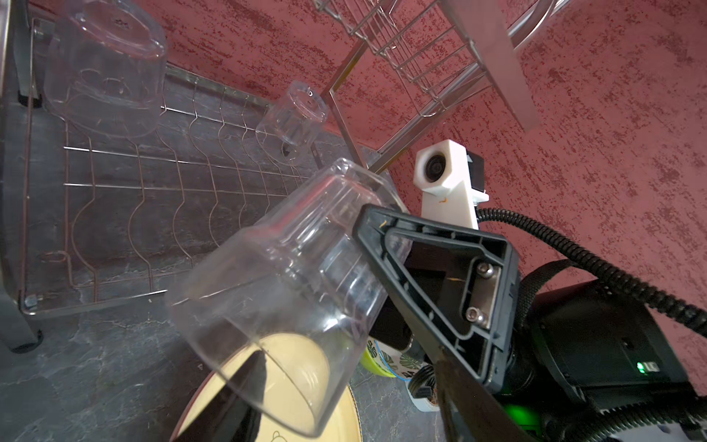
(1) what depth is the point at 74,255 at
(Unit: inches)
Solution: Roughly 9.0 in.
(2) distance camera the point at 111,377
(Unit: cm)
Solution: Roughly 20.9 cm.
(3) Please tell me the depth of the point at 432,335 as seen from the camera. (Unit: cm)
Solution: Roughly 10.4 cm.
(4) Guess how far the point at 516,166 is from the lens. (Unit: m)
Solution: Roughly 0.611 m.
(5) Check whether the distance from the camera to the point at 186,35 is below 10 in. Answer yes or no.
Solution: No.
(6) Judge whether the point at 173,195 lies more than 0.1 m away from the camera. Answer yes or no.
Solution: Yes.
